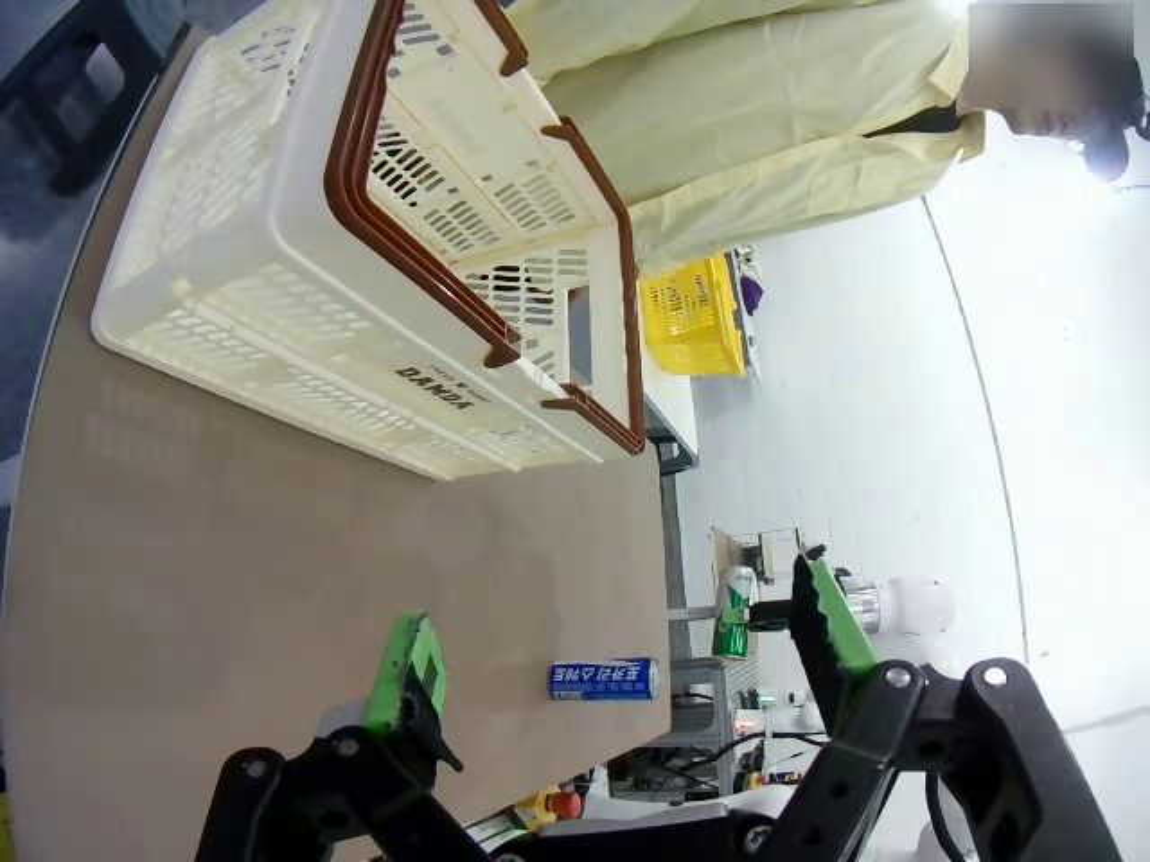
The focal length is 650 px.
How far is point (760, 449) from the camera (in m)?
4.580
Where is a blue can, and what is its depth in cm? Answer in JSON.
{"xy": [620, 677], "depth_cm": 73.5}
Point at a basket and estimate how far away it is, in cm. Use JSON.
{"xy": [369, 234], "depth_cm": 23.9}
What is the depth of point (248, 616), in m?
0.381
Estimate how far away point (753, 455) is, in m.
4.600
